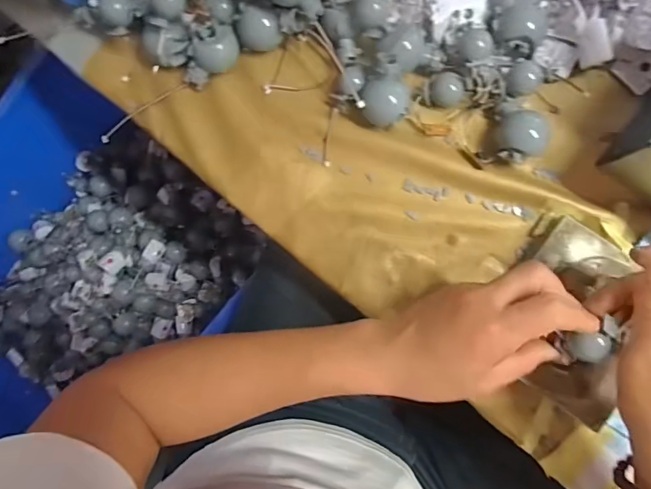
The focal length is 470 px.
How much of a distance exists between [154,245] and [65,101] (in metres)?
0.233

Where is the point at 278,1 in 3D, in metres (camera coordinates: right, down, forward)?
(-0.035, -0.180, 0.346)

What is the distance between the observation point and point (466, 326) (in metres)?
0.260

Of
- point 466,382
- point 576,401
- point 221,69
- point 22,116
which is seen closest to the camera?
point 466,382

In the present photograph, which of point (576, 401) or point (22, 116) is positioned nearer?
point (576, 401)

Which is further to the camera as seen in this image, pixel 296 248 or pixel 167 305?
pixel 167 305

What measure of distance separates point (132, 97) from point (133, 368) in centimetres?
23.8

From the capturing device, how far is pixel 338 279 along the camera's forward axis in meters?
0.384

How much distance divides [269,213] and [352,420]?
21.3 cm

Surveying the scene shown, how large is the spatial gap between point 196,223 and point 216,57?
1.307 feet

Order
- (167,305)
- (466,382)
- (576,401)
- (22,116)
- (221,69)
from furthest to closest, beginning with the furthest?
(167,305)
(22,116)
(221,69)
(576,401)
(466,382)

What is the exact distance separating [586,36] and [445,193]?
0.485ft

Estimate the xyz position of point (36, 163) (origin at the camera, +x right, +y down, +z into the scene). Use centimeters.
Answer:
(-43.9, -12.3, 70.9)

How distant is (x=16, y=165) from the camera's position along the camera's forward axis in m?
0.680

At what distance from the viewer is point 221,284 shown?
74.3 cm

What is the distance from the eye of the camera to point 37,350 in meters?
0.800

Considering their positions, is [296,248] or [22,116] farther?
[22,116]

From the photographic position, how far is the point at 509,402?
36.4cm

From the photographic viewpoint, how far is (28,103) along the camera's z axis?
24.22 inches

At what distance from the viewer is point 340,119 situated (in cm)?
37.5

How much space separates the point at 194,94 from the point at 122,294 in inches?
16.01

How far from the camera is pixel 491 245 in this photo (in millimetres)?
369

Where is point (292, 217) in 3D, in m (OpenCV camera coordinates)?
(-0.027, -0.022, 0.384)
